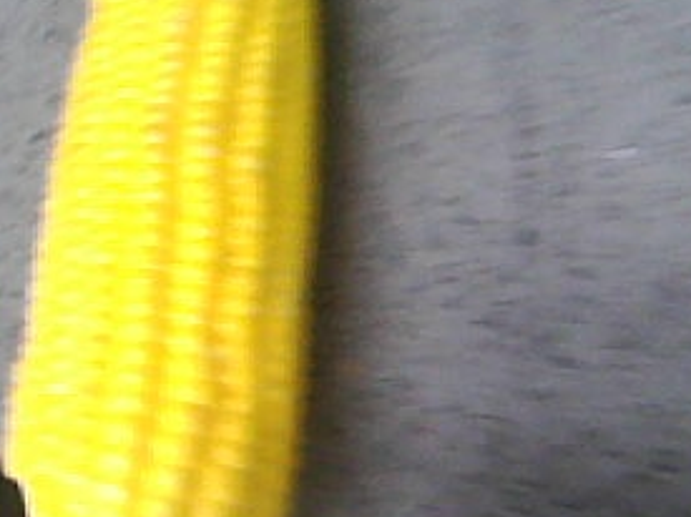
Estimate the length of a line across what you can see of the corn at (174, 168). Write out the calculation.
Actual span ≈ 4.8 cm
Opposite edges: (53, 155), (313, 183)
Span in pixels = sqrt((313 - 53)^2 + (183 - 155)^2) = 262 px
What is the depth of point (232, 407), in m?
0.205
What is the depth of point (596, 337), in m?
0.241
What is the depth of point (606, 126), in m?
0.256
